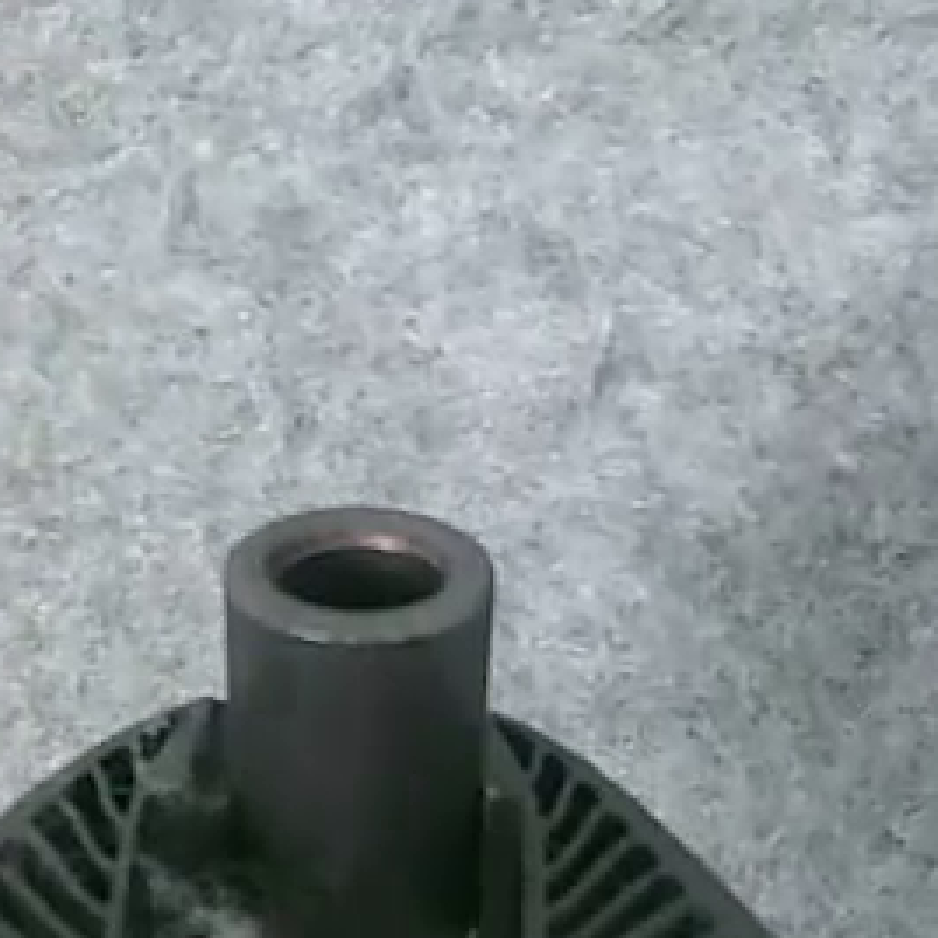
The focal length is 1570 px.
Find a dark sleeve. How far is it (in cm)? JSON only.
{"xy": [358, 670], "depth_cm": 10.9}
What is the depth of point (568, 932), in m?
0.105
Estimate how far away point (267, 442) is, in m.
0.263
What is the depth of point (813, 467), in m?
0.241
